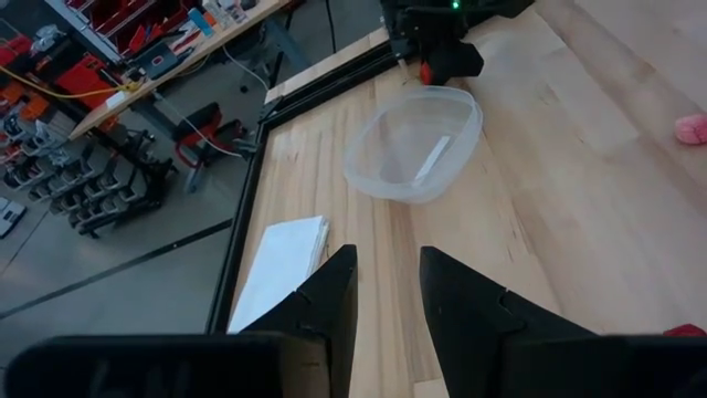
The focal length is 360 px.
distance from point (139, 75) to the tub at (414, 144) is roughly 2.28 metres
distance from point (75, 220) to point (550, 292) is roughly 3.63 metres
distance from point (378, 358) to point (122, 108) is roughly 2.47 metres
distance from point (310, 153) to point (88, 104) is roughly 2.57 metres
